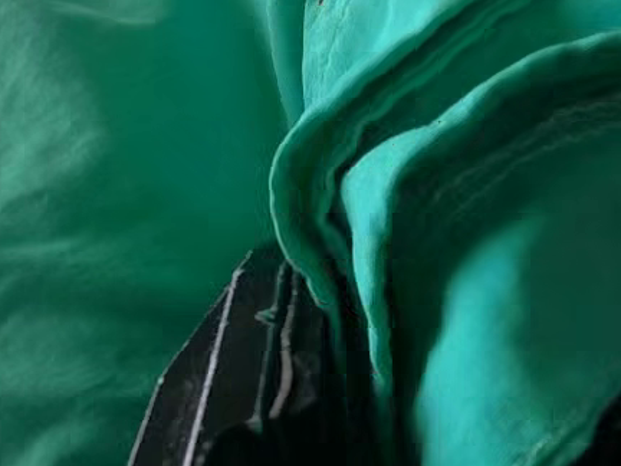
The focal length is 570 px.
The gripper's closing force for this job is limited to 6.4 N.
<question>Find the depth of pixel column 304, row 79.</question>
<answer>9.1 centimeters</answer>
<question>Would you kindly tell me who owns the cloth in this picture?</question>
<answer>I'm sorry, but the photo doesn't show who owns the cloth.</answer>
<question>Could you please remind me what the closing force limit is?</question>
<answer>6.4 N</answer>
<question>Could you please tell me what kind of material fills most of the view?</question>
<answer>Folded fabric</answer>
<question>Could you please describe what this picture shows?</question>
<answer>It is a close-up of teal-green fabric with thick folded edges, with a dark, pointed gripper finger reaching in from the bottom.</answer>
<question>Need depth of pixel column 295, row 226 from the camera.</question>
<answer>7.0 centimeters</answer>
<question>Guess how far pixel column 91, row 147 is from the lens.</question>
<answer>9.1 centimeters</answer>
<question>Is pixel column 319, row 12 nearer the camera than the point seen at column 463, row 206 is? Yes or no?</question>
<answer>no</answer>
